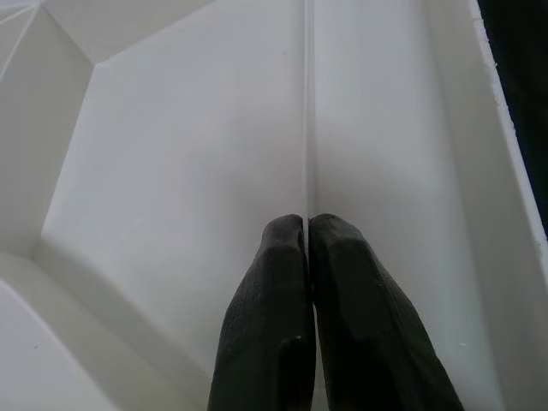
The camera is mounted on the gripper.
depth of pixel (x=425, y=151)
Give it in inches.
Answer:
5.0in
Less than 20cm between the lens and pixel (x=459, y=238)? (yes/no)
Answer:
yes
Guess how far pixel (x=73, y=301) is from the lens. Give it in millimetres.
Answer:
146mm
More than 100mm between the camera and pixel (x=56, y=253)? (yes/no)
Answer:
yes
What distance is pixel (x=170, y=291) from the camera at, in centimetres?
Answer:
13.5cm
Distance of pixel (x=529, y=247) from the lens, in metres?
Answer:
0.076m
